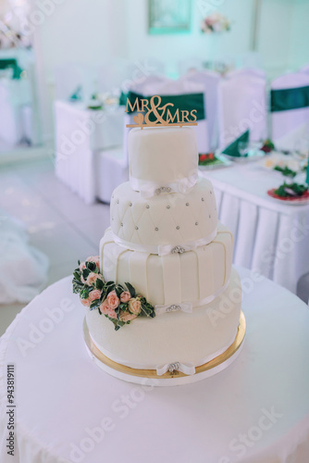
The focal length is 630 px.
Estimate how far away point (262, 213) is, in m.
2.027
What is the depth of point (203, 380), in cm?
138.8
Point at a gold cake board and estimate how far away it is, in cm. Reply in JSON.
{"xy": [168, 376], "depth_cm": 136.8}
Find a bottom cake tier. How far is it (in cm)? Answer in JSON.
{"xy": [171, 333], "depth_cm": 133.8}
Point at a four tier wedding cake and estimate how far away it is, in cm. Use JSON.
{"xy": [166, 264], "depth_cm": 130.5}
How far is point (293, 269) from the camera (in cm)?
198.6
